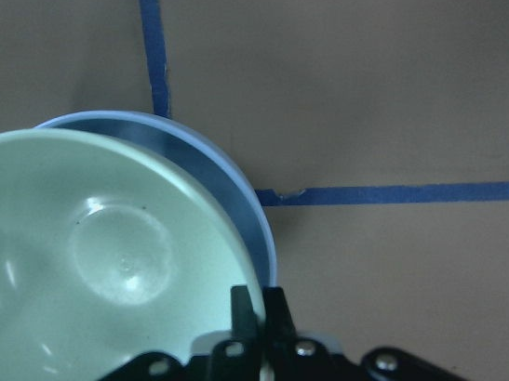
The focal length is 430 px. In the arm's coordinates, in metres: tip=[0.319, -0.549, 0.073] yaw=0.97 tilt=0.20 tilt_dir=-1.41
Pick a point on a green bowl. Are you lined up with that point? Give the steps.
Green bowl: at (81, 256)
Spot straight below the gripper: (268, 227)
Gap right in the image ≈ -0.089 m
Gap up in the image ≈ -0.001 m
Image right, in the arm's axes = (cos(yaw), sin(yaw)) = (cos(0.97), sin(0.97)) = (0.565, 0.825)
Image up, in the arm's axes = (-sin(yaw), cos(yaw)) = (-0.825, 0.565)
Move = gap right × image right + gap up × image up = -0.089 × (0.565, 0.825) + (-0.001) × (-0.825, 0.565) = (-0.049, -0.074) m
New position = tip + move = (0.319, -0.549) + (-0.049, -0.074) = (0.270, -0.623) m
Length of the move = √((-0.049)² + (-0.074)²) = 0.089 m
Lined up (within 0.02 m)? 0.089 ≥ 0.02, so no
